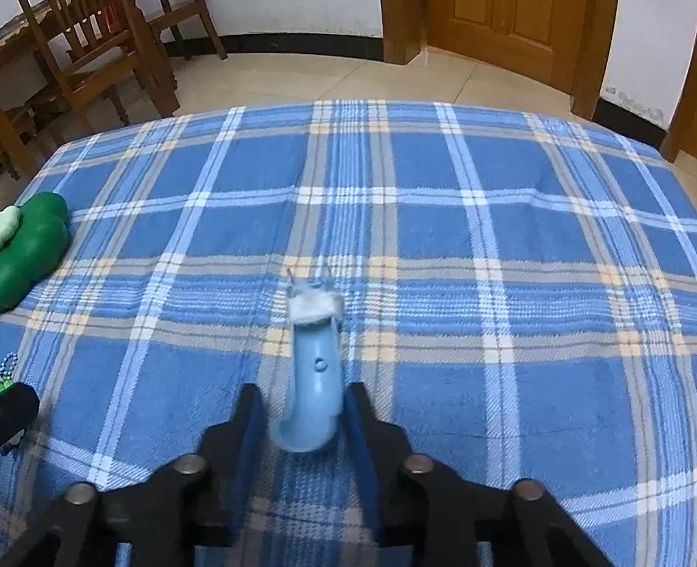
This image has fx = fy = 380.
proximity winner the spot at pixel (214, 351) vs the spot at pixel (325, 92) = spot at pixel (214, 351)
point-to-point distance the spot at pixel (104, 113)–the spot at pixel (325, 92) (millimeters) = 1243
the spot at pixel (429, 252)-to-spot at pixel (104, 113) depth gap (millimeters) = 1401
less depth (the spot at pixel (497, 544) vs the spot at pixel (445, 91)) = spot at pixel (497, 544)
